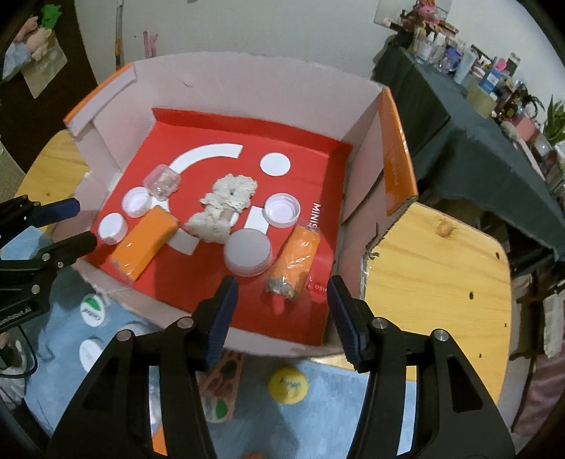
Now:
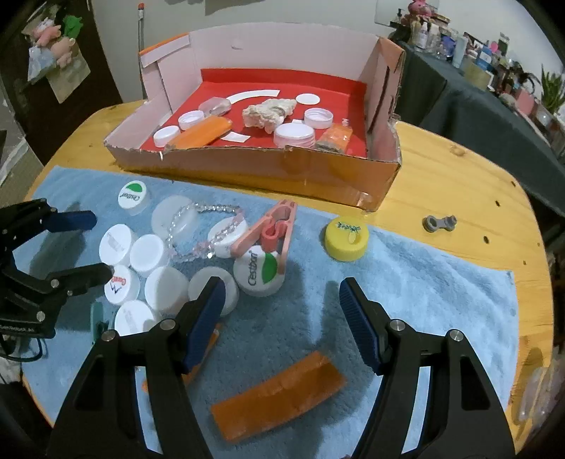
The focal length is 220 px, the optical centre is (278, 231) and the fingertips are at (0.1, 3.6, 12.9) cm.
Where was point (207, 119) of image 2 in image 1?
[151, 214]
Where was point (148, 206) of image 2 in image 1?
[106, 325]
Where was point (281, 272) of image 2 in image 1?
[231, 415]
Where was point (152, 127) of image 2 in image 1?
[99, 198]
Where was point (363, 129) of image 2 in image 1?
[337, 219]
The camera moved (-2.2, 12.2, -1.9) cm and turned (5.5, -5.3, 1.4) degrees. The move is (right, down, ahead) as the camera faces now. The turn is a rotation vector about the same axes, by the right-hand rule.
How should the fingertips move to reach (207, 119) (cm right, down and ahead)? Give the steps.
Match in image 1: (151, 214)
Lens distortion: too large to triangulate
Estimated depth ≈ 20.1 cm
Right of the camera ≈ -7.4 cm
Down from the camera ≈ -11.7 cm
Offset = (right, down, depth) − fingertips = (-7.4, -11.7, 20.1) − (0.1, 3.6, 12.9) = (-7.5, -15.3, 7.2) cm
Between the fingers? no
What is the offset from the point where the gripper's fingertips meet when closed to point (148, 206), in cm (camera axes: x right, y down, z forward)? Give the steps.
Match in image 1: (106, 325)
Lens distortion: too large to triangulate
Estimated depth ≈ 16.8 cm
Right of the camera ≈ -11.4 cm
Down from the camera ≈ -2.2 cm
Offset = (right, down, depth) − fingertips = (-11.4, -2.2, 16.8) − (0.1, 3.6, 12.9) = (-11.5, -5.8, 3.9) cm
Between the fingers? no
